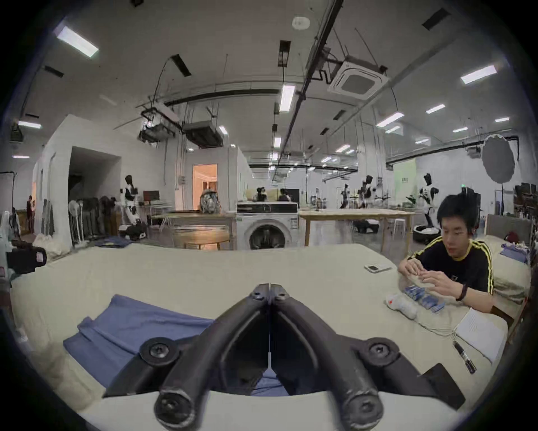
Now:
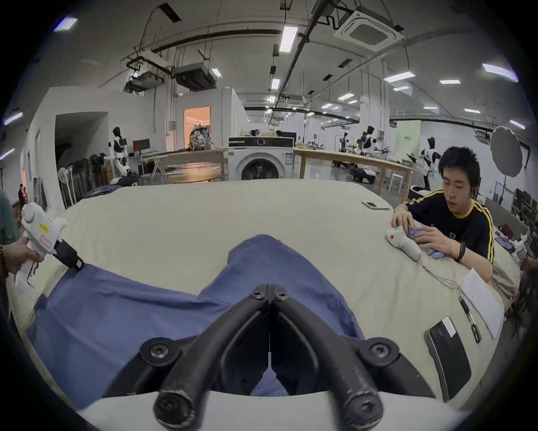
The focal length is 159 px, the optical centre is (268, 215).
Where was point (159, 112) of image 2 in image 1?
[169, 165]
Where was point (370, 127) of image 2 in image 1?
[368, 177]
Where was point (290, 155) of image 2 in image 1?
[295, 220]
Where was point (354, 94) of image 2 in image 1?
[350, 145]
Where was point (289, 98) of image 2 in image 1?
[290, 155]
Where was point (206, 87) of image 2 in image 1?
[213, 145]
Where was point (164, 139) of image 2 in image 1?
[174, 193]
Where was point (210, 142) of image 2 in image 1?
[219, 206]
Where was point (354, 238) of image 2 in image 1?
[356, 308]
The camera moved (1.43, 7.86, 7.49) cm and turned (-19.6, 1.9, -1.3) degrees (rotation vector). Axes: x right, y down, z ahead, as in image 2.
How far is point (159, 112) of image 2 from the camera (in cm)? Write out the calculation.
In image 1: (169, 165)
Lens distortion: too large to triangulate
Depth: about 404.9 cm
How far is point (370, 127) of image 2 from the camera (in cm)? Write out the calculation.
In image 1: (368, 177)
Lens distortion: too large to triangulate
Depth: about 312.9 cm
